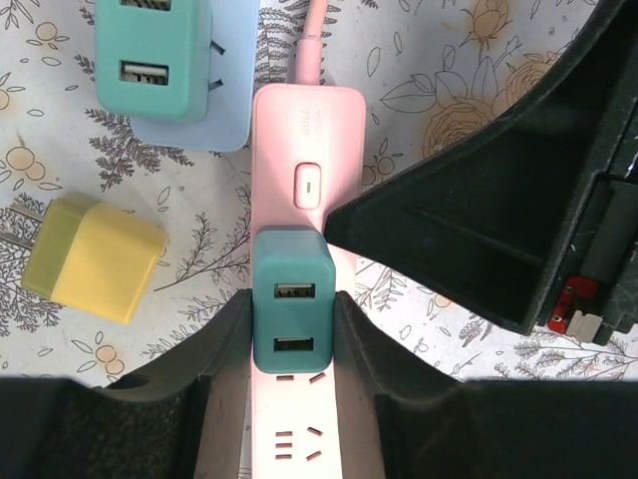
With pixel columns counted from the left edge, is the yellow cube charger located at x=97, y=248's column minus the centre column negative or positive?
negative
If the camera were centred on the small teal plastic charger plug located at x=293, y=289 and should pan to centre the yellow cube charger located at x=97, y=248, which pan direction would be an error, right or left?
right
